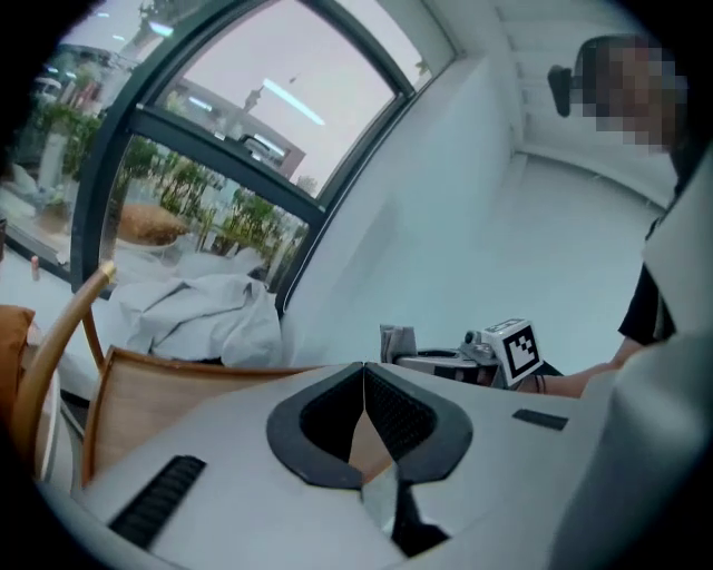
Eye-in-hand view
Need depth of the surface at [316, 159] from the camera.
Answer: Approx. 58.0 cm
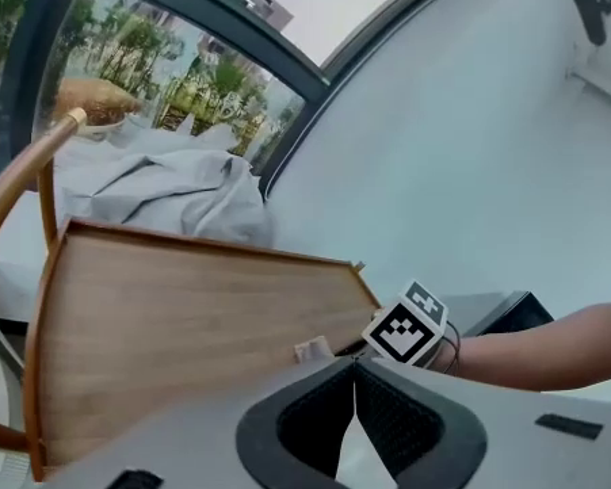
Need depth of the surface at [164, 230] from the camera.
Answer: Approx. 47.8 cm
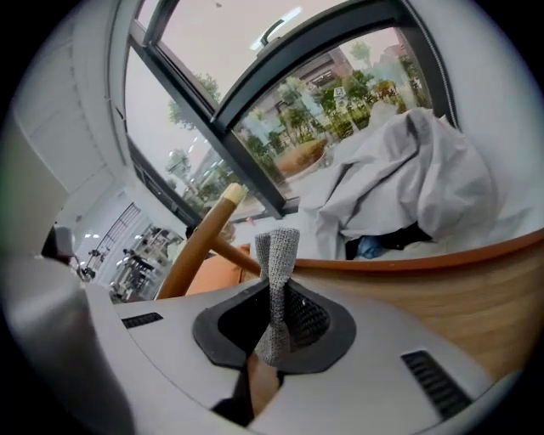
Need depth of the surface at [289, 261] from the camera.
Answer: Approx. 10.0 cm
